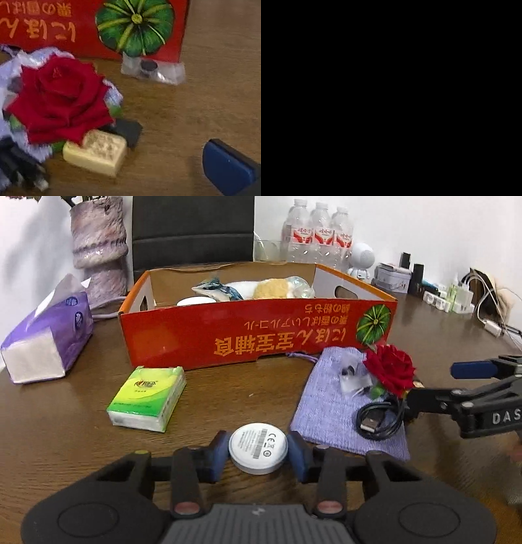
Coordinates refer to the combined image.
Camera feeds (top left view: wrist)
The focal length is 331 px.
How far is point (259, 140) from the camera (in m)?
0.193
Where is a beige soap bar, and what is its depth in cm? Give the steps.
Pixel: (95, 152)
Opposite edges: (88, 170), (101, 130)
Apparent size = sqrt((101 - 88)^2 + (170 - 130)^2) = 42 px
Physical size ≈ 2.4 cm
Distance from the camera = focal length * physical size / apparent size = 331 * 2.4 / 42 = 18.9 cm
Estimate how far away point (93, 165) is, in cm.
17.4
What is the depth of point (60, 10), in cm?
24.8
